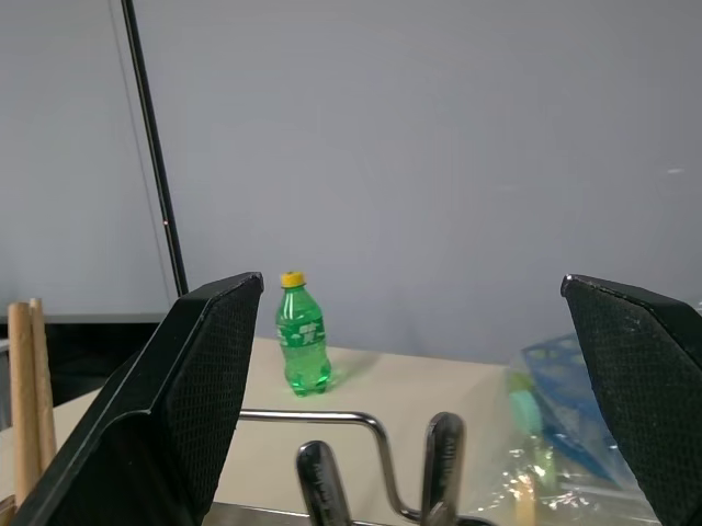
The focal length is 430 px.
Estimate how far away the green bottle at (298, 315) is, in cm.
56.9
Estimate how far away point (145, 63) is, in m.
0.900
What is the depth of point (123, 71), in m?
0.921
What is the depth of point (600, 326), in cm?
8.7
